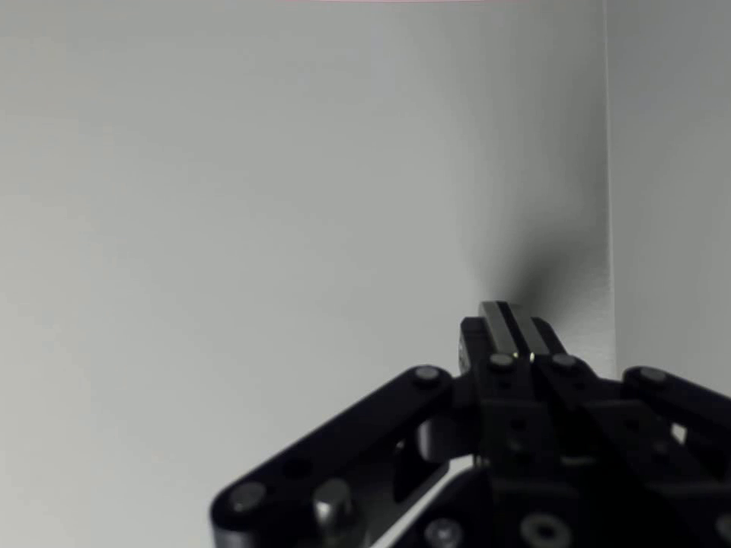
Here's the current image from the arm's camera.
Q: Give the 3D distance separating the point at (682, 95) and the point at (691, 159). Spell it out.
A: four centimetres
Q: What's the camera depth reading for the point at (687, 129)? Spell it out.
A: thirty-one centimetres
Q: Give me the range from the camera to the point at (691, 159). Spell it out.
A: thirty-one centimetres
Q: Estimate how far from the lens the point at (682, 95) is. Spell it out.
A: thirty-one centimetres
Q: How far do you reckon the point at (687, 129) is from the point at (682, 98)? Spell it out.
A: two centimetres
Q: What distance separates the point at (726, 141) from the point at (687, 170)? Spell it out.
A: three centimetres
